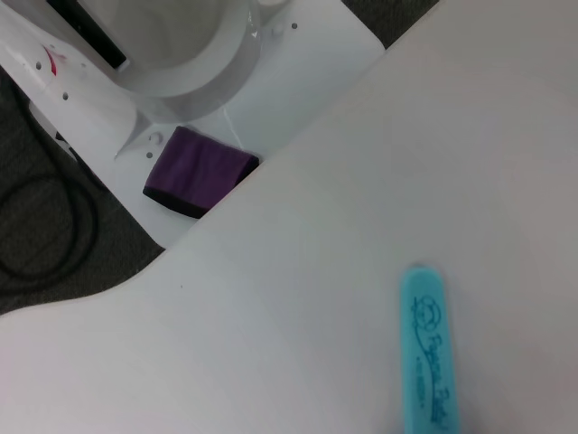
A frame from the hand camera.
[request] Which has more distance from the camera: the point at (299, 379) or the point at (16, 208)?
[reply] The point at (16, 208)
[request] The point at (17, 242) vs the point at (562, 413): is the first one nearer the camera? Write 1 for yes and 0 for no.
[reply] 0
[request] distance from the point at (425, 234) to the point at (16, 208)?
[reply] 99.2 cm
